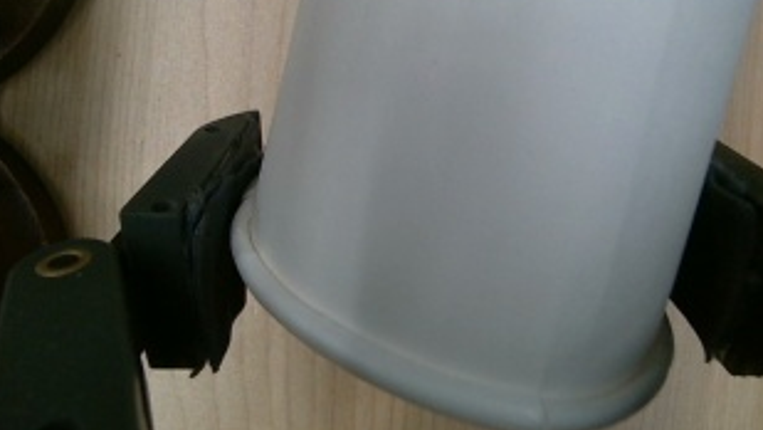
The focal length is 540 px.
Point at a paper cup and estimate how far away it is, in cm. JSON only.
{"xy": [507, 129], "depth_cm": 5.2}
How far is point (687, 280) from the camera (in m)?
0.078
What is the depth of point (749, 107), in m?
0.158
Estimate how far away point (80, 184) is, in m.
0.146
